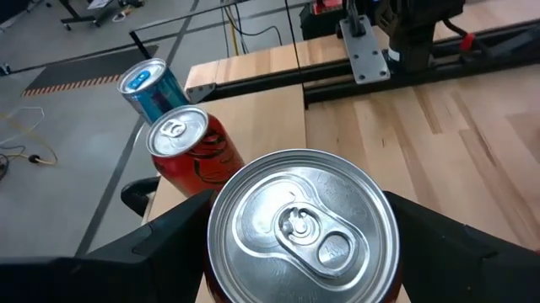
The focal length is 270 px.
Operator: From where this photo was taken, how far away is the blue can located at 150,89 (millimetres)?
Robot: 255mm.
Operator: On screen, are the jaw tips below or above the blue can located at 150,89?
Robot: Below.
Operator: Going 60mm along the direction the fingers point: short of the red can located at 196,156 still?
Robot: Yes.
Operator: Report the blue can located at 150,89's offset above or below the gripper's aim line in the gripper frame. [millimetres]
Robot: Up: 25mm.
